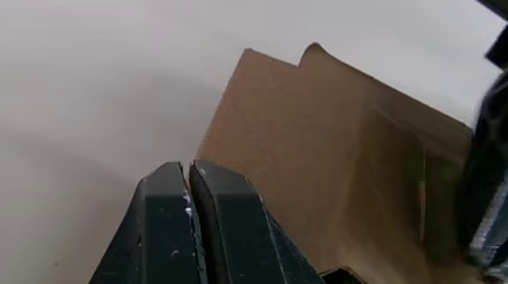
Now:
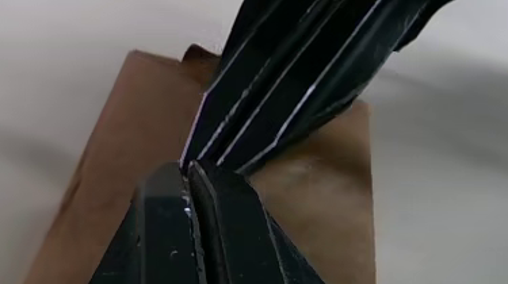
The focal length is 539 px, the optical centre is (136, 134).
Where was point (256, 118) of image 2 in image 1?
moved
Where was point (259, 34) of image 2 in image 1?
moved
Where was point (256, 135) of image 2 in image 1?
moved
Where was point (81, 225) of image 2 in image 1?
hidden
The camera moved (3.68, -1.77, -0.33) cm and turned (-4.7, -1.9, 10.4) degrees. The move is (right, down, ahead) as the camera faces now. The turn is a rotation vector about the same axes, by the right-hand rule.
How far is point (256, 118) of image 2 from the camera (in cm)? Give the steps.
In image 1: it moved, so can't triangulate
Estimated depth ≈ 10.5 cm
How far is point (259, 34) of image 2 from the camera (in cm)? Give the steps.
In image 1: it moved, so can't triangulate
Estimated depth ≈ 11.2 cm
